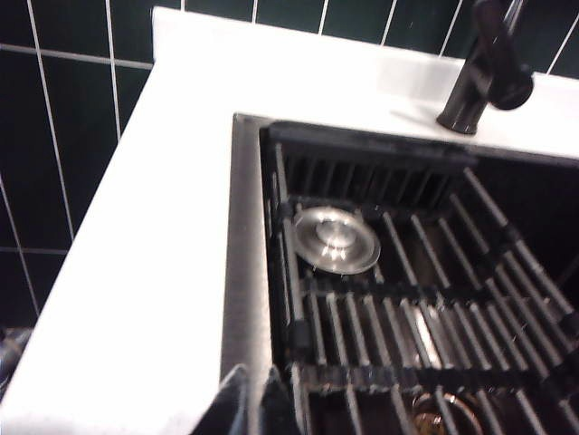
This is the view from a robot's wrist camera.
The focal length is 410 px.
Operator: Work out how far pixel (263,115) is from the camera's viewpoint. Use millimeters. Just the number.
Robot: 422
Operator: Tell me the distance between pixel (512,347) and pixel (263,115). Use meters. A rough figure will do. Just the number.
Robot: 0.31
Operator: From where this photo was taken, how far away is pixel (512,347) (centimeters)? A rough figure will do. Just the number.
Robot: 32
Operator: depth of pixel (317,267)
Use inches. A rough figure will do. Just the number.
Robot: 13
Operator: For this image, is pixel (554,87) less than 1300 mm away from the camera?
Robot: Yes.
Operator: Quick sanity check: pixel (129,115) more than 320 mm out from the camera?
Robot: Yes.
